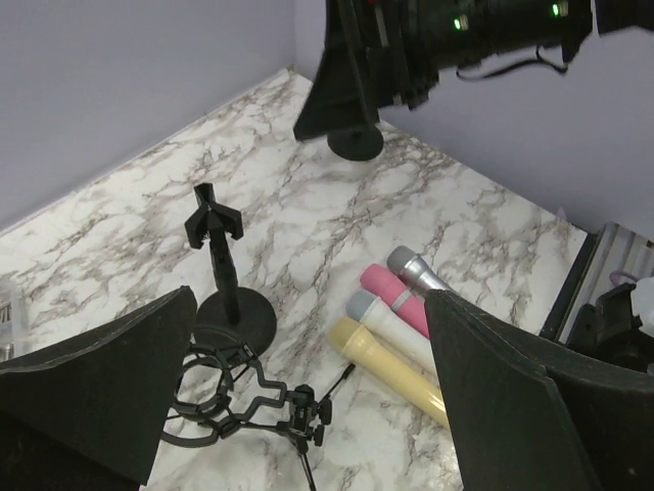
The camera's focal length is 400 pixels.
How far apart sideways are the gripper tips and the white microphone at x=364, y=307, and in what direction? I need it in centimetres.
Right: 5.2 cm
How far apart sideways are the gripper tips and the pink microphone at x=380, y=281, and in what direction? I need it in centimetres.
Right: 7.8 cm
How far apart sideways are the gripper tips and the cream microphone at x=351, y=338, and in what direction? I need it in centimetres.
Right: 3.3 cm
